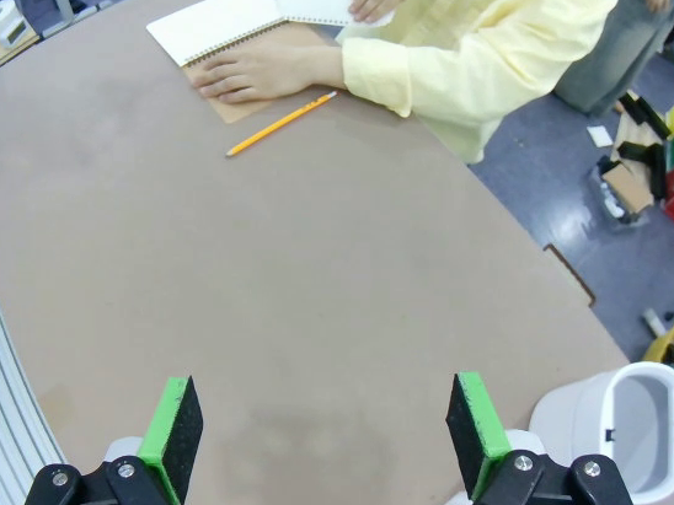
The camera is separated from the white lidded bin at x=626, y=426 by 399 mm.
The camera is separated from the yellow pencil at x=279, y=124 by 561 mm.
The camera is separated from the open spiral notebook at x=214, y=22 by 642 mm.
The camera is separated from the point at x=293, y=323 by 461 mm.
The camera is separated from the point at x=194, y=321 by 450 mm.
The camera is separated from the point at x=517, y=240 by 536 mm.
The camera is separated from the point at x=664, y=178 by 1749 mm.
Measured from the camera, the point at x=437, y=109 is 571 mm away.
